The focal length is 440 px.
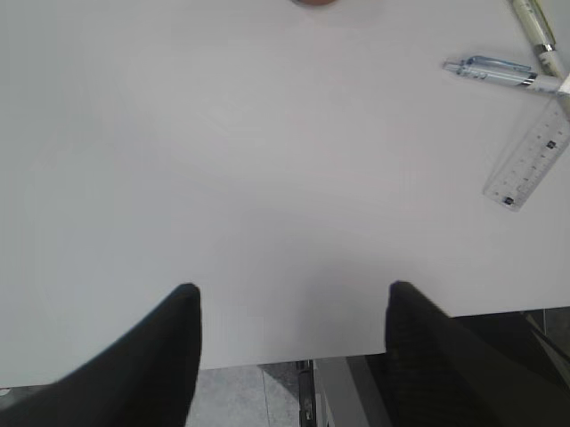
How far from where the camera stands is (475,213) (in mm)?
344

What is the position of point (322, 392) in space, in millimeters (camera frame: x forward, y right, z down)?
(828, 70, 365)

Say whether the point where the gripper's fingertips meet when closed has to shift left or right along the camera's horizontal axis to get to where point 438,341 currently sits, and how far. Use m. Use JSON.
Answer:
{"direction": "right", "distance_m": 0.028}

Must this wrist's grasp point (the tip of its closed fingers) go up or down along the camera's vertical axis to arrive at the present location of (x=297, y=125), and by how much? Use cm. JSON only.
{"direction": "up", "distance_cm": 8.8}

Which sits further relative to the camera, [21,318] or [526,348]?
[526,348]

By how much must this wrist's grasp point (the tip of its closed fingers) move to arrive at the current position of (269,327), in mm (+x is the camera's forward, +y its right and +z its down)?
(233, -15, 72)

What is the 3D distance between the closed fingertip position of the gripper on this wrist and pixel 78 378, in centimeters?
5.9

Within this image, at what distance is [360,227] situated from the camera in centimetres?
34.5

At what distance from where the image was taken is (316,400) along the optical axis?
0.97m

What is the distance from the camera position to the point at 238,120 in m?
0.34

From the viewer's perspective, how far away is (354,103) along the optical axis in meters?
0.34

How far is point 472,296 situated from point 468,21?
212 mm

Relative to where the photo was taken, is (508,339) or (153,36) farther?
(508,339)

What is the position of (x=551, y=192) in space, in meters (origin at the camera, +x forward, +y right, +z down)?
(0.342, 0.206, -0.005)

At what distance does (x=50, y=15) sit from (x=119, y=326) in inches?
9.71

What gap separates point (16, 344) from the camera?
357 mm

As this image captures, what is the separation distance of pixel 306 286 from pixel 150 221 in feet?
0.44

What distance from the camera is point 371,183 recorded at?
342mm

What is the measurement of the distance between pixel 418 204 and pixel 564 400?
28.5cm

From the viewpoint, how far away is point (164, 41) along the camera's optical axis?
0.33 meters

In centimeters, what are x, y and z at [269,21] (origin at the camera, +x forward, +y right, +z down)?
(33.3, -1.2, -13.4)

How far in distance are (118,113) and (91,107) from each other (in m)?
0.02

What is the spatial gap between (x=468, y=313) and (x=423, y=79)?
18.7 centimetres

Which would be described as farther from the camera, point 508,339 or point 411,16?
point 508,339

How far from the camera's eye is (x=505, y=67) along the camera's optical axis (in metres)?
0.33
